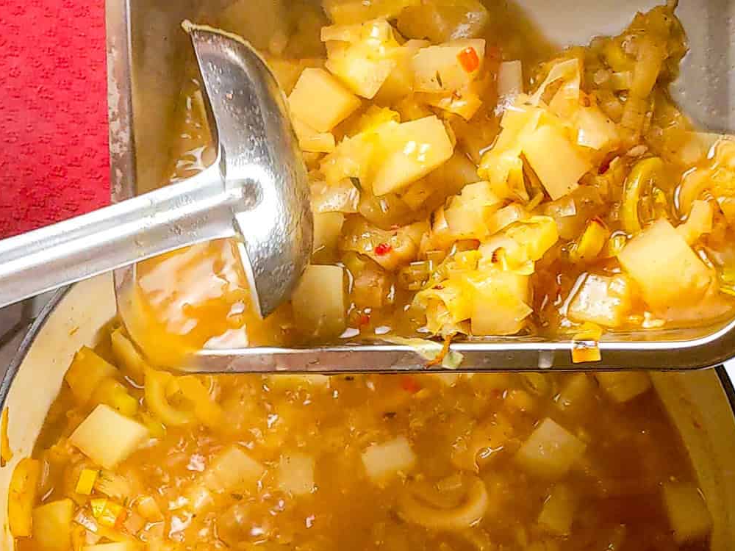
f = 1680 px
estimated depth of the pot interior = 0.60 m.
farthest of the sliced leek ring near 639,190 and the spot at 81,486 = The spot at 81,486.
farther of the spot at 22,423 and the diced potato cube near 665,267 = The spot at 22,423.
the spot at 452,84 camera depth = 0.52 m.
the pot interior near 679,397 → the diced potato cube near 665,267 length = 0.10 m.
